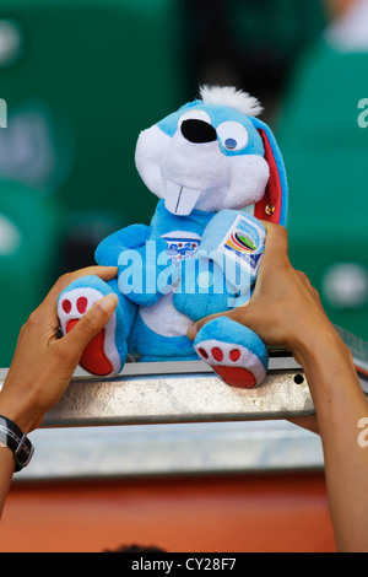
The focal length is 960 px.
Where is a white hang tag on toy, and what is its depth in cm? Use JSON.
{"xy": [244, 243], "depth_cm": 78.3}
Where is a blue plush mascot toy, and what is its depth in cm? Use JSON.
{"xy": [190, 243], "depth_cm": 82.0}
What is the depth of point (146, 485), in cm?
96.6
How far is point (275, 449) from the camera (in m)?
0.98
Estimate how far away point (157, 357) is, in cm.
82.5
